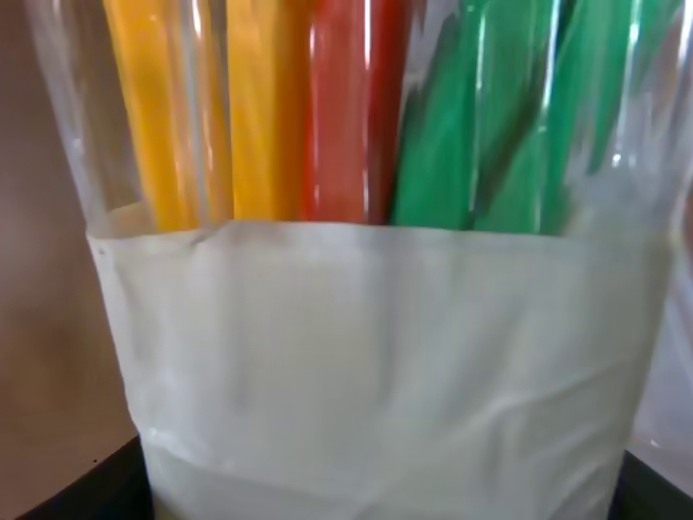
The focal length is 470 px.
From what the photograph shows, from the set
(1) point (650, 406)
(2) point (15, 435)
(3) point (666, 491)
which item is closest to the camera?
(3) point (666, 491)

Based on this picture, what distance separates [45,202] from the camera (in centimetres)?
29.9

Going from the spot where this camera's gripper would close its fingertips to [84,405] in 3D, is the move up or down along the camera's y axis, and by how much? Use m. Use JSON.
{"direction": "down", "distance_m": 0.055}

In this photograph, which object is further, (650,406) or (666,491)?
(650,406)

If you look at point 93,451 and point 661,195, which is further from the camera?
point 661,195

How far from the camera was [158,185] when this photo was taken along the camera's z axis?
306mm

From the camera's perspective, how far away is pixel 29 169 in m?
0.299

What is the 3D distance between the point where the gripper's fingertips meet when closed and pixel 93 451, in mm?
271

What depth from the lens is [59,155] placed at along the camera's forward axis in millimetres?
301

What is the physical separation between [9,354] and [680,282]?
461 mm

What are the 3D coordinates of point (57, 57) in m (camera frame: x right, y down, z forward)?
(-0.183, -0.129, 0.304)

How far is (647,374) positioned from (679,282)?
0.243ft

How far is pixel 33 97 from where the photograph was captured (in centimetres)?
30.1

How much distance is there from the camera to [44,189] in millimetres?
299

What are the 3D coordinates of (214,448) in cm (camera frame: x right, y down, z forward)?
(-2.5, 3.6, 9.1)

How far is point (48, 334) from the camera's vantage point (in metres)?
0.296

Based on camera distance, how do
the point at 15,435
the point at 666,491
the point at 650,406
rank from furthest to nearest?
1. the point at 650,406
2. the point at 15,435
3. the point at 666,491

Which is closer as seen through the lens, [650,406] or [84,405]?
[84,405]

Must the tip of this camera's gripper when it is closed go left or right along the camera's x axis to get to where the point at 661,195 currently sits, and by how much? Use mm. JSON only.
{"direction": "right", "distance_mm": 234}

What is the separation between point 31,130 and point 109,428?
0.192 m

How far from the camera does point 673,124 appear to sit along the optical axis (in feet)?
1.109

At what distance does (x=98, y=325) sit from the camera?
29.9cm

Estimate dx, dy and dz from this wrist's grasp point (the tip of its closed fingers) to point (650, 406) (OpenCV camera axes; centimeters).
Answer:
(22.0, 7.4, 23.8)

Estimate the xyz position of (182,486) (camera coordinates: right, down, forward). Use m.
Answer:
(-0.027, 0.037, 0.078)

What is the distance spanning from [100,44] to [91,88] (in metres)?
0.030

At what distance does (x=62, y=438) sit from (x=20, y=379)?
0.044 meters
